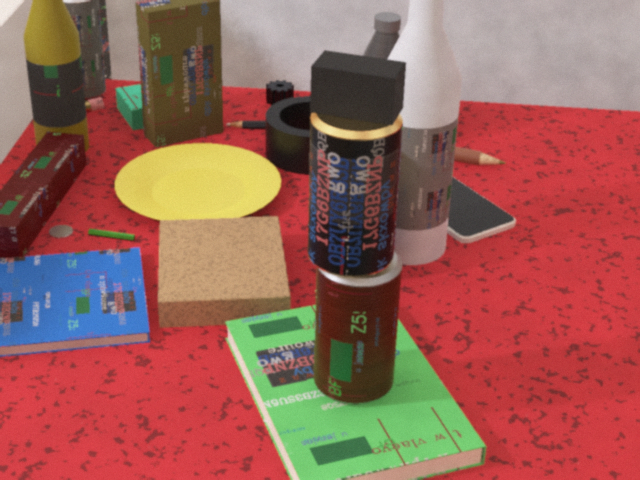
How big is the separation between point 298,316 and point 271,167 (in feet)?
0.947

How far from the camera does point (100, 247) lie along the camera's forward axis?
3.735 ft

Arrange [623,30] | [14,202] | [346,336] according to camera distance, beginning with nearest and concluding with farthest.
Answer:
[346,336], [14,202], [623,30]

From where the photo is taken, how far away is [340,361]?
887 mm

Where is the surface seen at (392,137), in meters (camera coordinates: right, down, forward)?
(0.051, -0.072, 0.794)

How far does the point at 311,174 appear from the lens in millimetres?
823

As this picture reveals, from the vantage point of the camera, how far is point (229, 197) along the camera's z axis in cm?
122.2

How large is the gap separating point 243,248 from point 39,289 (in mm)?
194

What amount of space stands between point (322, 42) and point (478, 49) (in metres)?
0.235

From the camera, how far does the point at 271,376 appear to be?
940mm

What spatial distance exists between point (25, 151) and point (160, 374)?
45.2 cm

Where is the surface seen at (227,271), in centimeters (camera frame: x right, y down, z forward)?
(-8.6, 2.9, 105.4)

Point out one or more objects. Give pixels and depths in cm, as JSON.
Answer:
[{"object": "plate", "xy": [197, 182], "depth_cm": 124.9}]

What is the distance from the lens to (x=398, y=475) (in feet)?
2.826

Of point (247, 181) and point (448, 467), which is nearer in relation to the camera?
point (448, 467)

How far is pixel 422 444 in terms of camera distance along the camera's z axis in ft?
2.869

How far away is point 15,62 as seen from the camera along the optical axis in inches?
105.84

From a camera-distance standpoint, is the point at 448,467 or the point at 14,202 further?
the point at 14,202
